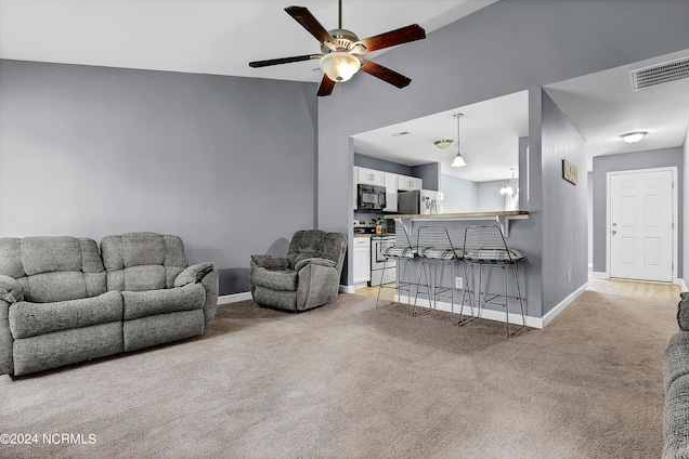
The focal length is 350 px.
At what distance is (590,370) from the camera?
95.2 inches

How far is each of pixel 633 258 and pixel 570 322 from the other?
4069mm

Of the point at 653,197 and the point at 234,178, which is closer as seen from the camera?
the point at 234,178

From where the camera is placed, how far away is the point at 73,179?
3.63m

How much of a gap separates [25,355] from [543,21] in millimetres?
4902

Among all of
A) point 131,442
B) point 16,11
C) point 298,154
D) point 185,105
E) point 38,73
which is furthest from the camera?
point 298,154

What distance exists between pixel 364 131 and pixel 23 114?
12.2 ft

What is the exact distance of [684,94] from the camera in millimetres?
3538

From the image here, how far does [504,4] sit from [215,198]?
152 inches

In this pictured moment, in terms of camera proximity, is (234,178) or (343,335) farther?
(234,178)

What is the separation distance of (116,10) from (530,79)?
380 cm

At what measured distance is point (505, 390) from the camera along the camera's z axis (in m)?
2.13

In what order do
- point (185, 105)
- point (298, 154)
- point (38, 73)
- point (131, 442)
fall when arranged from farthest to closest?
point (298, 154)
point (185, 105)
point (38, 73)
point (131, 442)

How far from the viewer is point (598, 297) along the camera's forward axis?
16.2 ft

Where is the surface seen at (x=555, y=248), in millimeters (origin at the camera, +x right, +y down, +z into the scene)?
(2283, 206, 3799)

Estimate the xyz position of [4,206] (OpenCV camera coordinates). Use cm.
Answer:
(-324, -22, 336)

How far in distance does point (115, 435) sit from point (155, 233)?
102 inches

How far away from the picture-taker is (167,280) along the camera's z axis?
11.5ft

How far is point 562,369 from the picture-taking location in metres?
2.44

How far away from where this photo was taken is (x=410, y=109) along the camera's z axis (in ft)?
14.2

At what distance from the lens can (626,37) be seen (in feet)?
9.40

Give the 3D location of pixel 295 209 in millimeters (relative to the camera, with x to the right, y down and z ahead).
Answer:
(-737, -299, 5232)

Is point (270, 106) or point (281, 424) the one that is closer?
point (281, 424)
